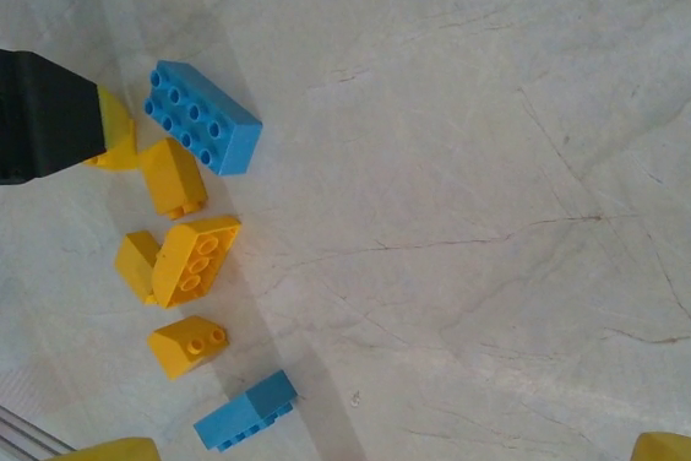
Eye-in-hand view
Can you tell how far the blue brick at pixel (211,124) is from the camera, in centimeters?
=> 24.0
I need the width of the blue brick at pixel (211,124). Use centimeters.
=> 3.4
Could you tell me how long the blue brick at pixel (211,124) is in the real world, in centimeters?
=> 6.8
